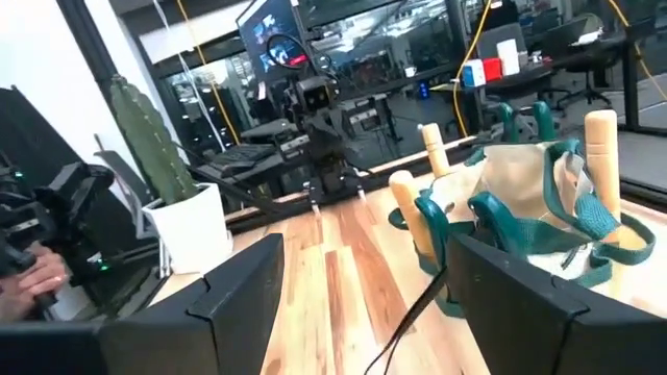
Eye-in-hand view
Q: which is deeper the spot at pixel (448, 96) or the spot at pixel (269, 221)
A: From the camera's viewpoint, the farther of the spot at pixel (448, 96) and the spot at pixel (269, 221) is the spot at pixel (448, 96).
Q: which is deeper the spot at pixel (195, 98) or the spot at pixel (591, 38)
A: From the camera's viewpoint, the farther of the spot at pixel (195, 98) and the spot at pixel (591, 38) is the spot at pixel (195, 98).
Q: which is deeper the spot at pixel (446, 61) or the spot at pixel (189, 263)
A: From the camera's viewpoint, the farther of the spot at pixel (446, 61) and the spot at pixel (189, 263) is the spot at pixel (446, 61).
